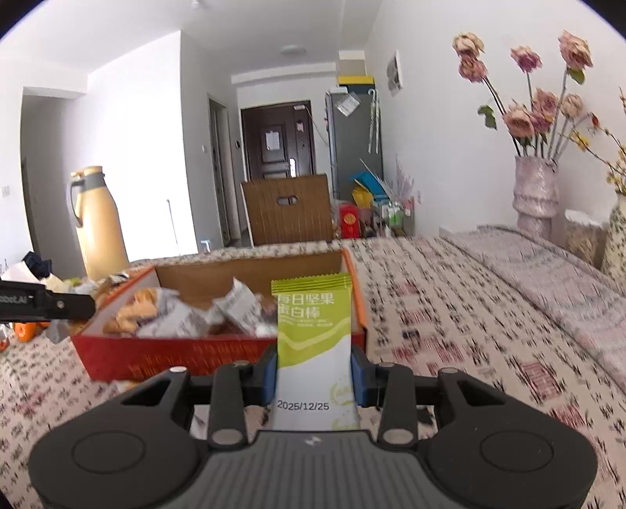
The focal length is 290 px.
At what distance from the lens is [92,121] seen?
86.54 inches

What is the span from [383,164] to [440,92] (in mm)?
1691

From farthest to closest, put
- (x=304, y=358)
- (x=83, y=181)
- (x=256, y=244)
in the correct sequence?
1. (x=256, y=244)
2. (x=83, y=181)
3. (x=304, y=358)

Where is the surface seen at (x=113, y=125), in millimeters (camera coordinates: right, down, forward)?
(-2177, -1714, 2252)

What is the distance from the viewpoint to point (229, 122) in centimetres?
373.9

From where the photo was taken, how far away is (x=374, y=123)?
8.980ft

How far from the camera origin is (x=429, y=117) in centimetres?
144.1

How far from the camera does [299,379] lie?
12.5cm

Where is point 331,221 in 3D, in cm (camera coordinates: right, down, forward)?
(7.8, -28.1, 131.4)

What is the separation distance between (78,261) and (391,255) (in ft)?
12.648

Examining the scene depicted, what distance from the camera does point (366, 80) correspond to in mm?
2650

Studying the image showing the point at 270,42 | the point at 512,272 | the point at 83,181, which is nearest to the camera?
the point at 512,272

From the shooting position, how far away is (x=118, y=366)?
0.250m

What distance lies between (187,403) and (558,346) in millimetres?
380

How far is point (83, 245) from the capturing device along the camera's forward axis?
1.978 feet

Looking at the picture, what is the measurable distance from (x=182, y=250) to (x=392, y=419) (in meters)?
3.101

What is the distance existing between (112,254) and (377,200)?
2.313m

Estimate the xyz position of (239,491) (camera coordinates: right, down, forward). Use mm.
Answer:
(-13, 36, 40)

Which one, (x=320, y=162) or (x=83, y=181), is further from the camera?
(x=320, y=162)

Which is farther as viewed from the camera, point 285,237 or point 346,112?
point 346,112

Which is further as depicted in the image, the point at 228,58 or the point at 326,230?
the point at 228,58

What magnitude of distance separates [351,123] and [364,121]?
0.468 ft

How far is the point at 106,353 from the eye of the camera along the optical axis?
24.4 cm
